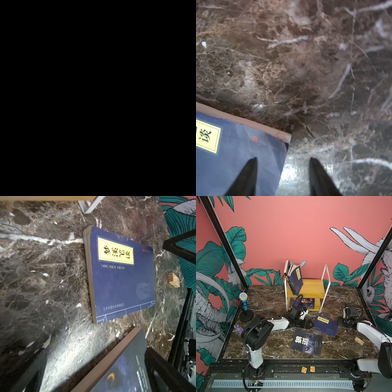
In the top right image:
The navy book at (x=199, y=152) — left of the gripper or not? yep
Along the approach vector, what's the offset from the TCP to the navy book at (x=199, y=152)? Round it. About 0.04 meters along the axis.
